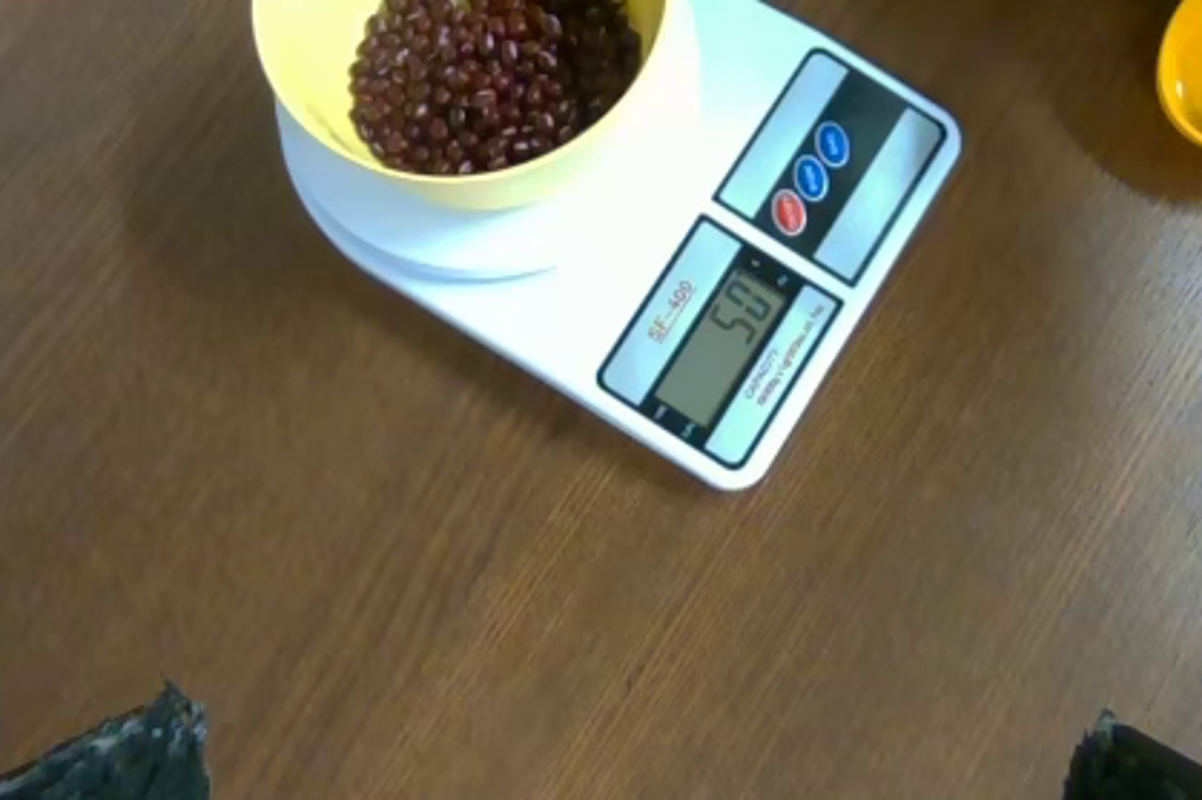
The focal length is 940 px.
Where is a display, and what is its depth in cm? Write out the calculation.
Position in the image: (747, 305)
Opposite edges: (681, 411), (761, 282)
Size in pixels = sqrt((761 - 681)^2 + (411 - 282)^2) = 152 px
Real size ≈ 5.1 cm
Distance from the camera = focal length * real size / size in pixels = 940 * 5.1 / 152 = 31.5 cm
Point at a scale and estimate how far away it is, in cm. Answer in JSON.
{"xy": [669, 291], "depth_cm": 30.5}
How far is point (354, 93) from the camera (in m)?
0.298
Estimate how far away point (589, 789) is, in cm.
29.5
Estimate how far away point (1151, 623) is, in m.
0.297
